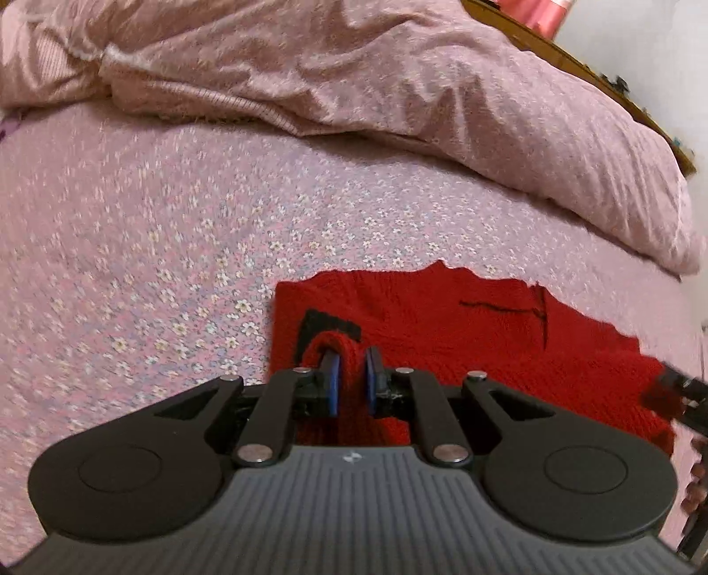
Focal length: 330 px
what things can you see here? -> a bed with floral bedding, a bunched pink cover, a red garment, grippers
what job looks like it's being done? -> folding clothes on a bed
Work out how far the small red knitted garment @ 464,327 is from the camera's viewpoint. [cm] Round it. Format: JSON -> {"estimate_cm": 28}
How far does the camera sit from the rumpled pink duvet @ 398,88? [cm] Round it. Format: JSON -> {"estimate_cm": 34}
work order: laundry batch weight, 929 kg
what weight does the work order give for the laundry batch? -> the work order gives 929 kg for the laundry batch.
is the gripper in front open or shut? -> slightly open, with fabric between the fingers
